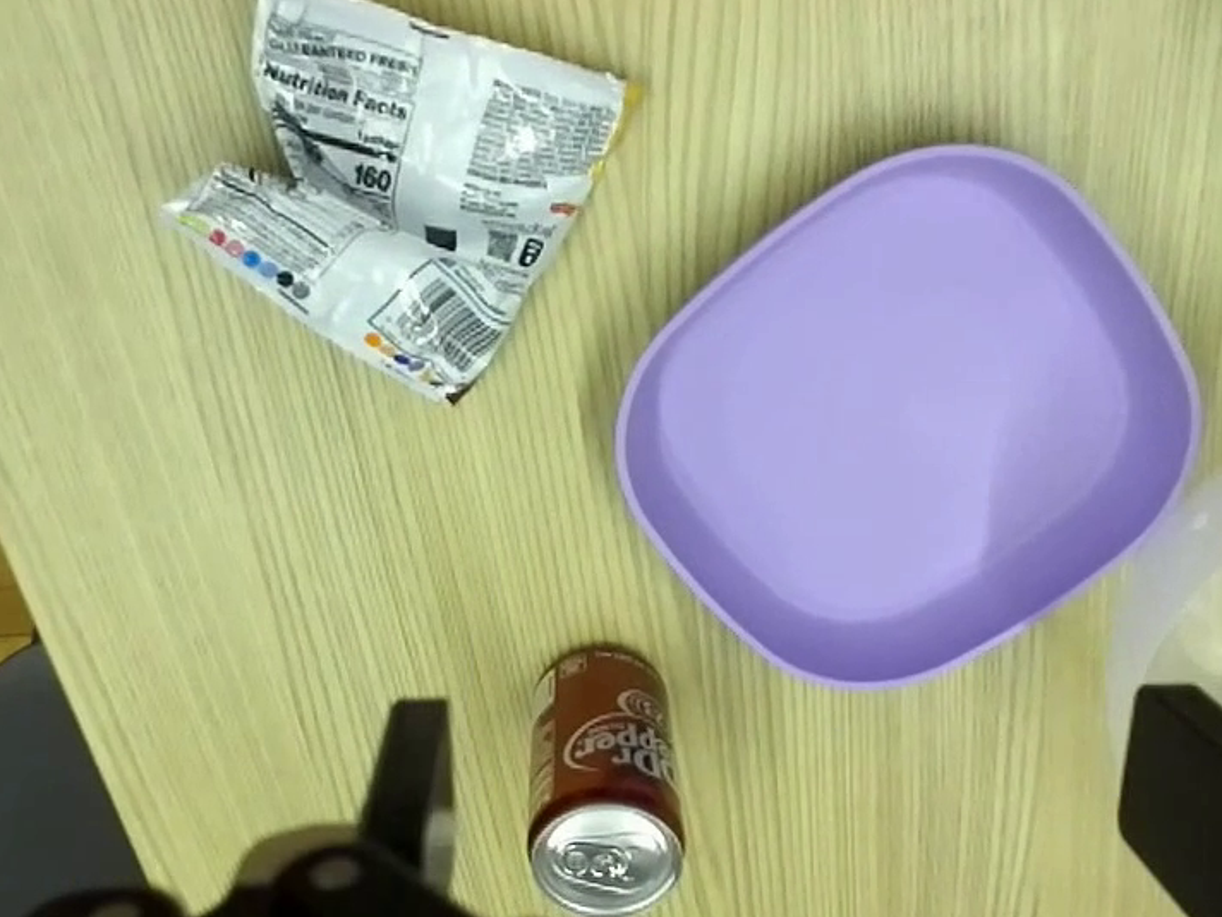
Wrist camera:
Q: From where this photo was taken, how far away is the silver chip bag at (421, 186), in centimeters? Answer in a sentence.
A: The distance from the camera to the silver chip bag at (421, 186) is 40.5 centimeters.
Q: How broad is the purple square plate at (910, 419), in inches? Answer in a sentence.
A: Width-wise, the purple square plate at (910, 419) comes in at 7.3 inches.
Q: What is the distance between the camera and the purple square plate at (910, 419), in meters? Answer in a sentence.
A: In this image, the depth of the purple square plate at (910, 419) is roughly 0.467 meters.
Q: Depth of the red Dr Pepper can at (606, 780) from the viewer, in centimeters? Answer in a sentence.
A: From the viewpoint of this photo, the red Dr Pepper can at (606, 780) is 44.2 centimeters away.
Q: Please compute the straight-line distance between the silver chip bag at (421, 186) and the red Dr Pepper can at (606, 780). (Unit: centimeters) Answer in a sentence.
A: The silver chip bag at (421, 186) and the red Dr Pepper can at (606, 780) sit about 21.0 centimeters from each other.
